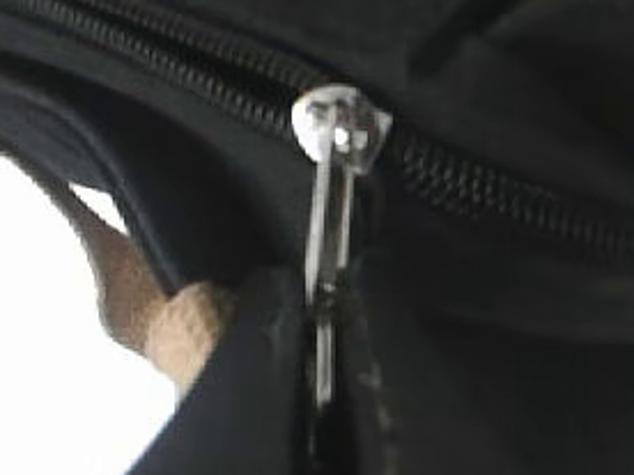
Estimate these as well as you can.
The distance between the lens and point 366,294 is 11 cm.
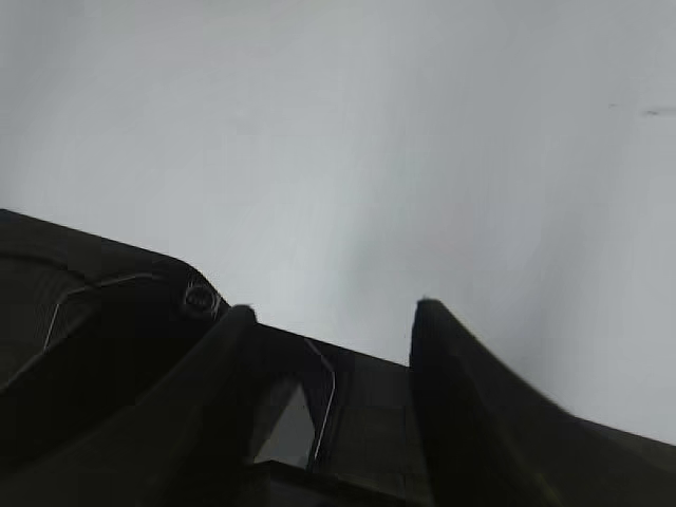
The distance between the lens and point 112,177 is 31 cm.
